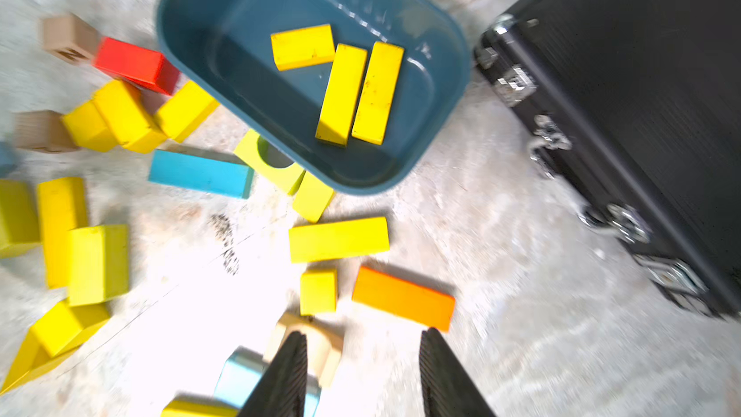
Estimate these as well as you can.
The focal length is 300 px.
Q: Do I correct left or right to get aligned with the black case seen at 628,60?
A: Right.
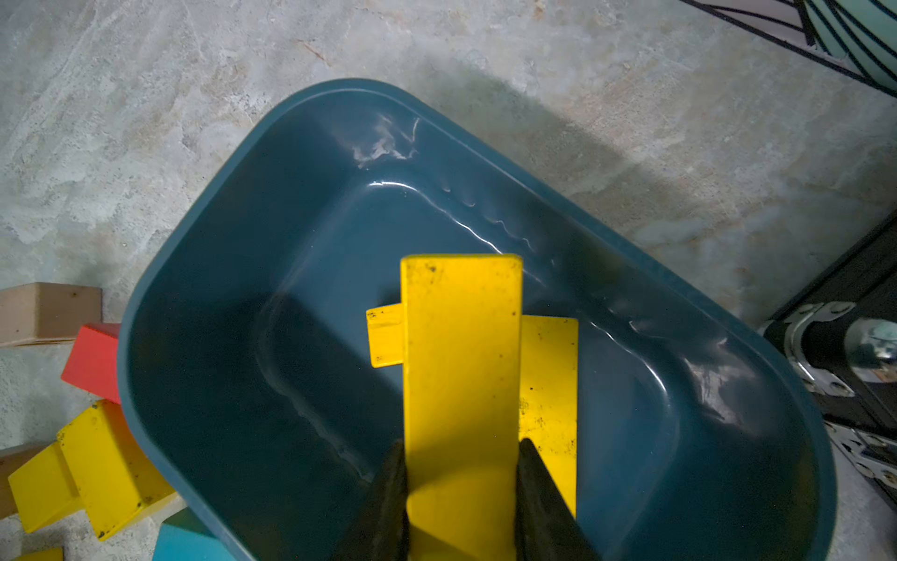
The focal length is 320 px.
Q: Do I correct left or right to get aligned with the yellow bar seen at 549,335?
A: Right.
